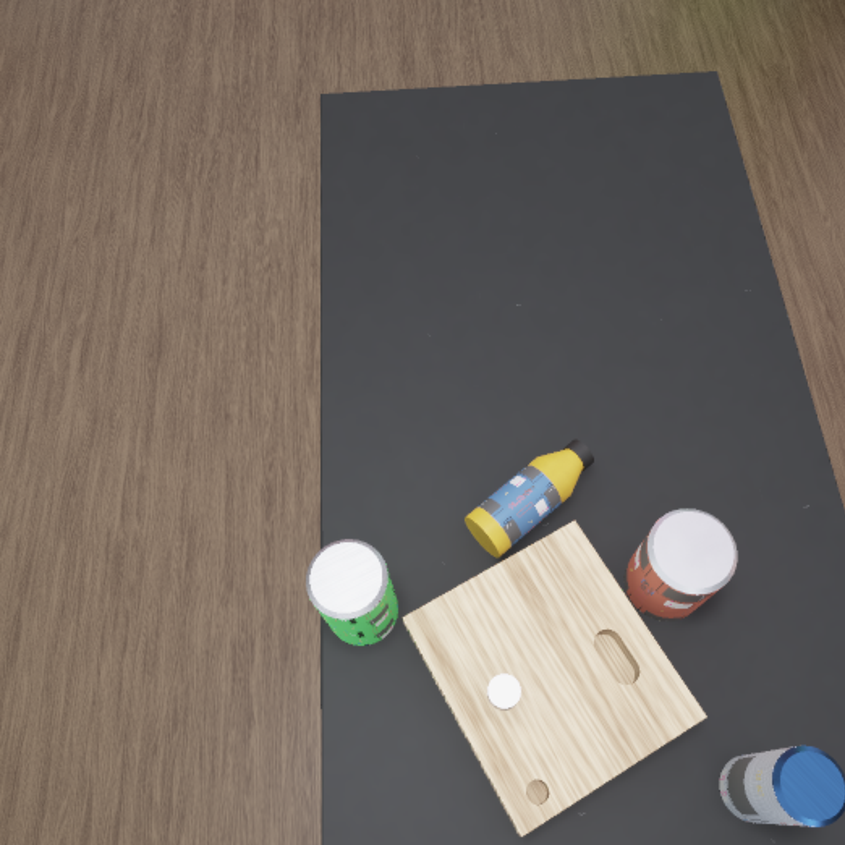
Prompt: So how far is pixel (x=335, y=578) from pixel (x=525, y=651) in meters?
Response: 0.184 metres

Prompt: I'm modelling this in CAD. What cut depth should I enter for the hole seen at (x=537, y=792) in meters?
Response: 0.021 metres

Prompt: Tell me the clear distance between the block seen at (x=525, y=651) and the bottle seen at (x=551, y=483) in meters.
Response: 0.008 metres

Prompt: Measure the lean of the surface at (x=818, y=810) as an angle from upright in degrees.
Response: 90 degrees

